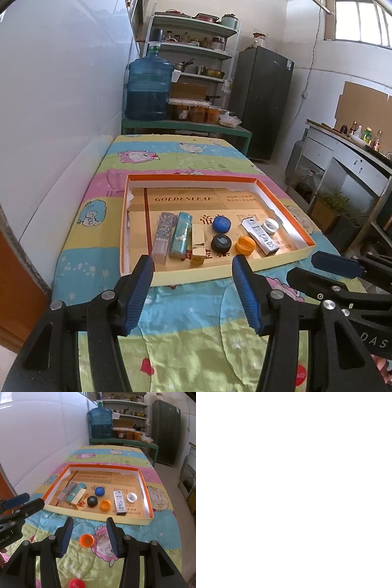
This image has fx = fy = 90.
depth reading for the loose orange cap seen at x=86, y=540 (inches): 7
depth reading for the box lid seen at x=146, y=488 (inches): 10
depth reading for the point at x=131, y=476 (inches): 14
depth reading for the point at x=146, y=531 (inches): 7
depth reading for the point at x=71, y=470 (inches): 16
